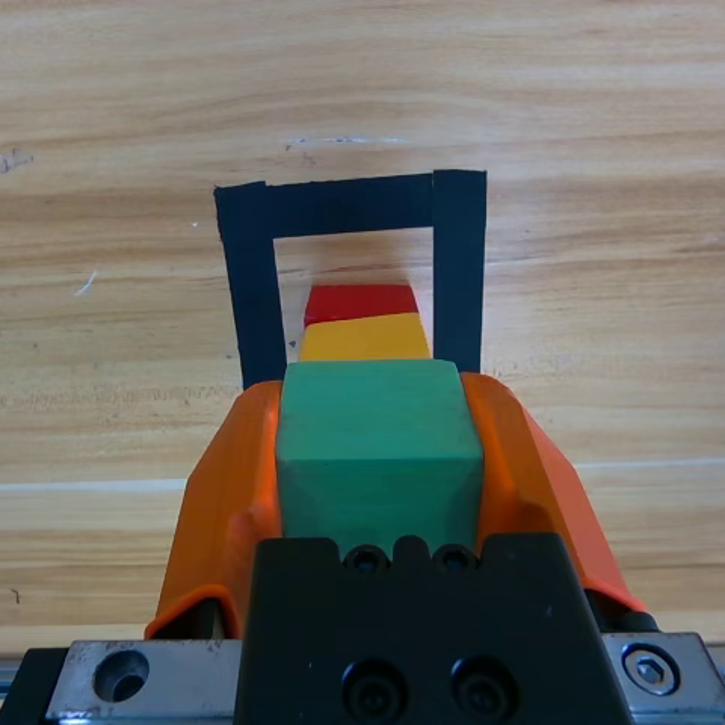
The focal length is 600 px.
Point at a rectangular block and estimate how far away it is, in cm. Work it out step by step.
Location: (376, 452)
Edge pixels: (277, 460), (480, 454)
Apparent size = √((480 − 277)² + (460 − 454)²) = 203 px
Actual size ≈ 3.9 cm
Depth = focal length × actual size / apparent size = 600 × 3.9 / 203 = 11.5 cm
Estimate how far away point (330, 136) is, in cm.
21.7
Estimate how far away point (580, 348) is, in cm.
24.6
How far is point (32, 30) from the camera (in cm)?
20.7
